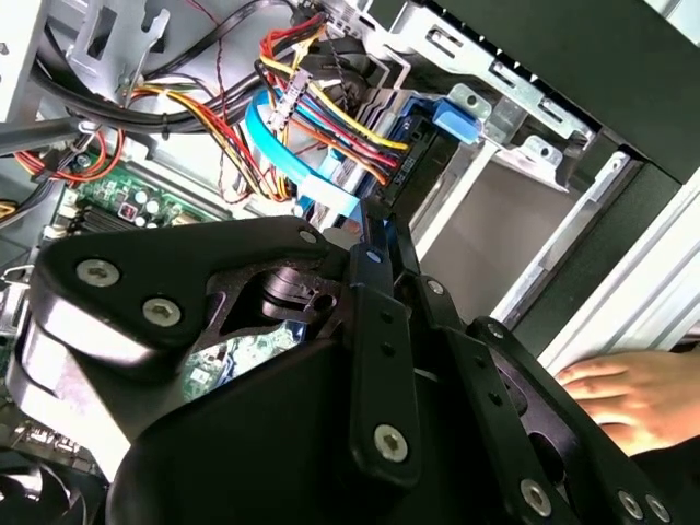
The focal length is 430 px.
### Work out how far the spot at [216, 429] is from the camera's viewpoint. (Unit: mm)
It's about 62 mm away.

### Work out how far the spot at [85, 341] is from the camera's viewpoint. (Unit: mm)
It's about 66 mm away.

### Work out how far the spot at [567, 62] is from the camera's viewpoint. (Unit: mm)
It's about 140 mm away.

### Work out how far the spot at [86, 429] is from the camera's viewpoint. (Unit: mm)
It's about 69 mm away.

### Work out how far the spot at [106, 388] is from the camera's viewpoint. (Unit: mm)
It's about 66 mm away.

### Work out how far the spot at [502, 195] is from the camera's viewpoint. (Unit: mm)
It's about 262 mm away.

